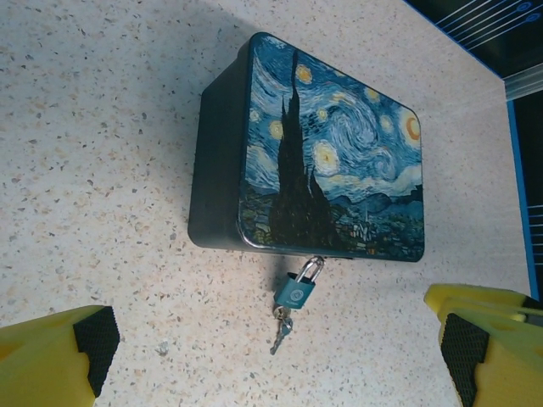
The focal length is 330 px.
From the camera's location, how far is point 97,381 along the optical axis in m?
0.086

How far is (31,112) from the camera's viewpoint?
186mm

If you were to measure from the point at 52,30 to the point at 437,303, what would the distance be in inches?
12.11

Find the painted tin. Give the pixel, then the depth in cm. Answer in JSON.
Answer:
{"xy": [331, 144], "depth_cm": 21.6}

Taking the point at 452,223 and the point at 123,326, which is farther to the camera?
the point at 452,223

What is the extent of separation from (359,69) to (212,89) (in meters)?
0.213

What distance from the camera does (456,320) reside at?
8.6 centimetres

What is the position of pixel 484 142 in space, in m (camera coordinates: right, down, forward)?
(0.362, -0.103, 0.555)

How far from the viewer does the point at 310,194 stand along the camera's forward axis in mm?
199

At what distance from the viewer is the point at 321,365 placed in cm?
28.1

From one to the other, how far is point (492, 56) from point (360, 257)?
0.617 meters

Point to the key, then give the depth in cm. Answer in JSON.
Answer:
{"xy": [282, 333], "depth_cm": 26.1}

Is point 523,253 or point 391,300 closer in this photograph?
point 391,300

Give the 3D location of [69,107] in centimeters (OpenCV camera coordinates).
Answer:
(-12.2, -5.8, 19.7)

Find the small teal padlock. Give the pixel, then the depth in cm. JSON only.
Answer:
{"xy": [296, 294], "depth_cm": 24.8}

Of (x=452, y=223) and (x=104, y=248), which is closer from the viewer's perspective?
(x=104, y=248)

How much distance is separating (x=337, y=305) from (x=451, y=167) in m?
0.298

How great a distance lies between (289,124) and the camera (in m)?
0.198

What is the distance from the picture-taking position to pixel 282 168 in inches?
7.49

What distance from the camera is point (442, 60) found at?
1.654 ft
